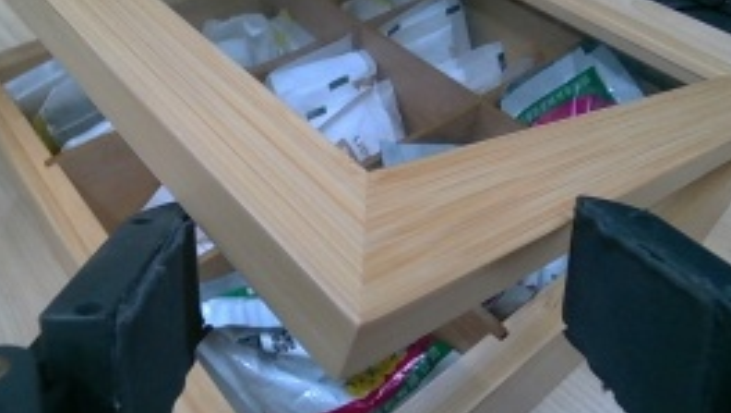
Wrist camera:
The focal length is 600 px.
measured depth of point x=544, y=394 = 223 mm.
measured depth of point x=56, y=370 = 62 mm.
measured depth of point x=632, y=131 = 165 mm.
